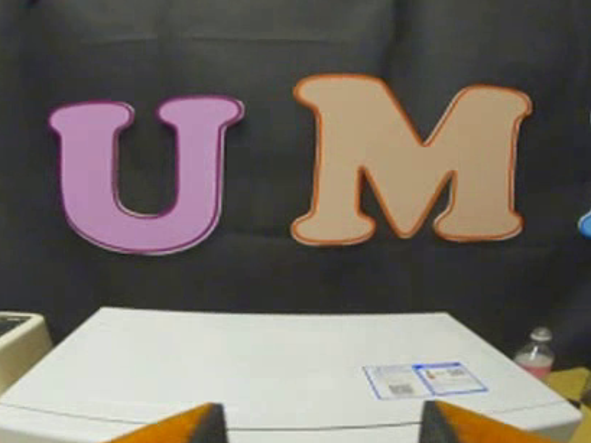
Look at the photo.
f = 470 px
> Find the distance between the surface at (145, 95) and the camera. [centimetres]
Approx. 62.6 cm.
> What distance separates the surface at (81, 269) from the camera? [centimetres]
Approx. 65.9 cm.
> Are the camera and the surface at (545, 273) separated by more than 110 cm? (yes/no)
No.
> Can you tell how far the surface at (413, 146) is from the camera? [centimetres]
Approx. 61.9 cm.
> how far the surface at (347, 182) from the surface at (545, 273)
[centimetres]
Approx. 35.9 cm.
> What's the depth of the surface at (494, 195) in this frame? [centimetres]
Approx. 62.9 cm.
> What distance is there between the surface at (81, 269) and the surface at (494, 195)? [centimetres]
Approx. 63.6 cm.
